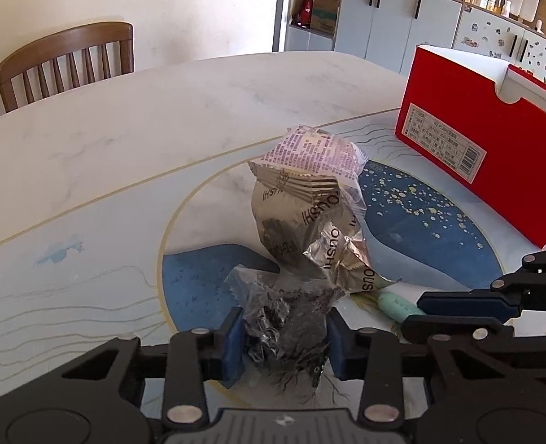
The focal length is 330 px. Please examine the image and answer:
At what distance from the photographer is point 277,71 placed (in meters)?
0.485

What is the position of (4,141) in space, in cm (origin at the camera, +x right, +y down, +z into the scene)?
(-32.7, -10.1, 30.2)

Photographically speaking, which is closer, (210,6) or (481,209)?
(481,209)

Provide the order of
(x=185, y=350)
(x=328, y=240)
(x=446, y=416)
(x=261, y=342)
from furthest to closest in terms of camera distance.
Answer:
(x=328, y=240) → (x=261, y=342) → (x=185, y=350) → (x=446, y=416)

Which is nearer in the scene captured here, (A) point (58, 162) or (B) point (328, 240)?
(B) point (328, 240)

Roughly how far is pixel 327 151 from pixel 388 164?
104 mm

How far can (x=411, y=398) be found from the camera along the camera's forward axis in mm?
137

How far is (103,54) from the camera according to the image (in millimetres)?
873

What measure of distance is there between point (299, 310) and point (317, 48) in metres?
2.928

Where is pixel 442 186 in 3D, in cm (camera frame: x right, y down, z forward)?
(16.0, -3.5, 28.8)

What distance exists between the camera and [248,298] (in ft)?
0.476

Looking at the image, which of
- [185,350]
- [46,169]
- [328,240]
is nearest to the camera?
[185,350]

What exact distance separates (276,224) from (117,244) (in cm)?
11.2

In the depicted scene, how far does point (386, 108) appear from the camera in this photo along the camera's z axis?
0.418 m

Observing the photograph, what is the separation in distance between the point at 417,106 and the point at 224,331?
303 millimetres

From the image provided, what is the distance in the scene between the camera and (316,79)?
0.476 metres

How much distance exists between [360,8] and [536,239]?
2.481m

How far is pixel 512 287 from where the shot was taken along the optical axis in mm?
135

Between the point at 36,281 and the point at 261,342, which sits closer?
the point at 261,342

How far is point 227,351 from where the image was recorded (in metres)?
0.103

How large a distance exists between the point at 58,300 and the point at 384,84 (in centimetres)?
53.6

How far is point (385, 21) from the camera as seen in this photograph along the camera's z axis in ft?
6.456

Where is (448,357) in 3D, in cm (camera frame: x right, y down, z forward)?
(4.8, 3.7, 7.8)
